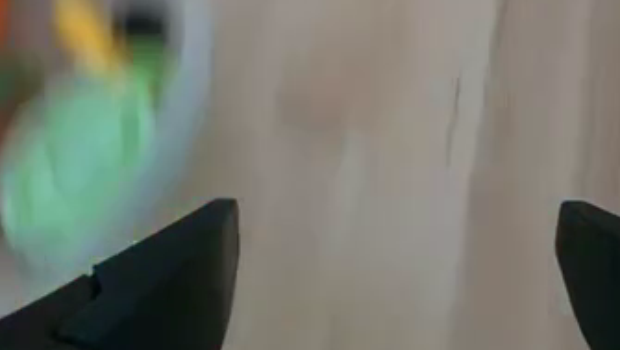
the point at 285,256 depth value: 28.4 cm
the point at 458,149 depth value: 29.5 cm
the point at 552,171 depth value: 29.3 cm
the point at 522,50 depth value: 30.5 cm
